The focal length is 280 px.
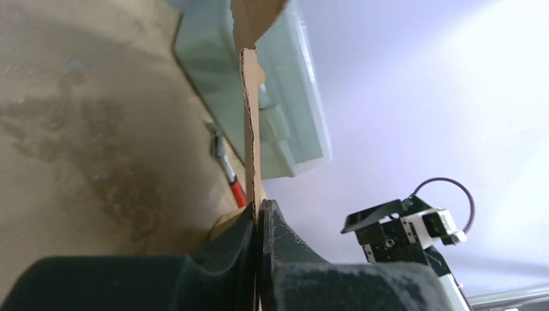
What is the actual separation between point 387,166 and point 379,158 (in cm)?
3.5

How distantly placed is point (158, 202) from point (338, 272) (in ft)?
1.057

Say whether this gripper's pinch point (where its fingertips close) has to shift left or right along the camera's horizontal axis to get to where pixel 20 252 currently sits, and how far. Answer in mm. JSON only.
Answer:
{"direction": "left", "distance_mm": 153}

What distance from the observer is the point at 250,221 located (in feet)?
0.381

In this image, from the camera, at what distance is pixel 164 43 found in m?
0.437

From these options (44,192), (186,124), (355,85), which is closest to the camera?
(44,192)

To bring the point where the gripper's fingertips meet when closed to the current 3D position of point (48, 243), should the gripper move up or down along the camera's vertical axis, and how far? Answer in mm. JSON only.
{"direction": "down", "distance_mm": 35}

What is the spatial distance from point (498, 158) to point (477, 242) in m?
0.270

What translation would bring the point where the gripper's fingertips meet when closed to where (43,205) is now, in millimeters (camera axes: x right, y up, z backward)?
(-156, -8, -43)

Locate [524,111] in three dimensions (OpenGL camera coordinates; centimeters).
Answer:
(68.1, 13.0, -76.2)

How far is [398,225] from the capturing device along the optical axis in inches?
19.32

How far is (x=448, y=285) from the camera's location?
0.520 metres

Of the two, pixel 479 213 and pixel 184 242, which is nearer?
pixel 184 242

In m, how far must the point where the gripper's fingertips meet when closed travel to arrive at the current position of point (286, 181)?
0.742

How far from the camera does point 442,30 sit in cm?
74.7

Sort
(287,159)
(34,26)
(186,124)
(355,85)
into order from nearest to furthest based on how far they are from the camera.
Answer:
(34,26)
(186,124)
(287,159)
(355,85)

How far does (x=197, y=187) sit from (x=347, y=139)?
54.0cm

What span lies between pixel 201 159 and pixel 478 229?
870 millimetres

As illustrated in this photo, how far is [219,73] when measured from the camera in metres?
0.475

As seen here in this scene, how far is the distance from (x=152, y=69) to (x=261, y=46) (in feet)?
0.580

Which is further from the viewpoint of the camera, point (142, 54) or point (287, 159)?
point (287, 159)

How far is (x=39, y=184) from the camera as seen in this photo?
0.192 m

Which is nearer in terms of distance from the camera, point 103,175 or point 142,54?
point 103,175

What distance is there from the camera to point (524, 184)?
2.640ft

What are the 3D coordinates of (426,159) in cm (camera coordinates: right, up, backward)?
(43.9, -0.5, -82.4)

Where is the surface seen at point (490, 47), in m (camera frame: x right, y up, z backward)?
(0.569, 0.296, -0.739)

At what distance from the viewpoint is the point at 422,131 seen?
2.653 feet
